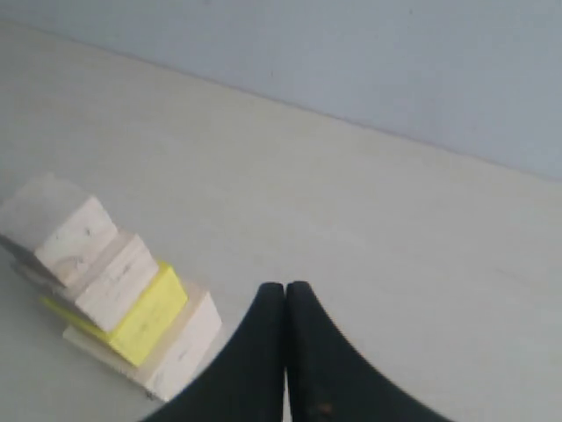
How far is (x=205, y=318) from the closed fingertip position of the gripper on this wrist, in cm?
25.2

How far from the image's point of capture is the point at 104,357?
309 mm

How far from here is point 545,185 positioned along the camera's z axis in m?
0.474

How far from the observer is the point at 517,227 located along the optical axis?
44.6cm

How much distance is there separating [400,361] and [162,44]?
0.499 metres

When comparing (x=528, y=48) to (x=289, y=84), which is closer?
(x=528, y=48)

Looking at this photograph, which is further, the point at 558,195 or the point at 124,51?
the point at 124,51

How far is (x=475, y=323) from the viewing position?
39.0cm

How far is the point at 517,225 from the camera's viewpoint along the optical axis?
0.447 meters

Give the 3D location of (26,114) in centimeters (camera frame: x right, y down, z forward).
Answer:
(-34.4, -10.7, 59.5)

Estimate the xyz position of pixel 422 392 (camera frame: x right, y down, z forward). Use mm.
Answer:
(118, 163, 359)

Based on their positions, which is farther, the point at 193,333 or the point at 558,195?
the point at 558,195

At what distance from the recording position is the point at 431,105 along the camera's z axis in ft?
1.533

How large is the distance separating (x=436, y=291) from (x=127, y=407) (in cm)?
29.2

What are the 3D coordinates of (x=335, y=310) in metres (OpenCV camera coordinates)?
(0.052, 0.109, 0.404)

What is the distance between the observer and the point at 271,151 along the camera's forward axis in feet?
1.740

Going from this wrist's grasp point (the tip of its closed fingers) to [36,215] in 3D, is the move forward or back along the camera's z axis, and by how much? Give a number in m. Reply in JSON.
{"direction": "forward", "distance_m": 0.088}

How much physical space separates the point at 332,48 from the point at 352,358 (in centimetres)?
43.3

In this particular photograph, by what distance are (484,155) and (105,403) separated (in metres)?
0.455

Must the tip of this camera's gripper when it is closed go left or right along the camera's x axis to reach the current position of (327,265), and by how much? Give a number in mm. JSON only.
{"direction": "right", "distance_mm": 47}

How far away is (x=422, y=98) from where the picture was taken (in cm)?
46.5

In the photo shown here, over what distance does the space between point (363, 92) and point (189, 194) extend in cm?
23.2

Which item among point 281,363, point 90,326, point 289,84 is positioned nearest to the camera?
point 281,363

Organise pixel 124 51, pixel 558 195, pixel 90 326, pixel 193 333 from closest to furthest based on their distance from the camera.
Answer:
pixel 90 326 → pixel 193 333 → pixel 558 195 → pixel 124 51

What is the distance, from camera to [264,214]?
474mm

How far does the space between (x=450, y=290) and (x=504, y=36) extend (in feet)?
0.752

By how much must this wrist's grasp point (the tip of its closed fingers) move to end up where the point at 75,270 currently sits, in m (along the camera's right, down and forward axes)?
(-0.107, 0.006, 0.106)
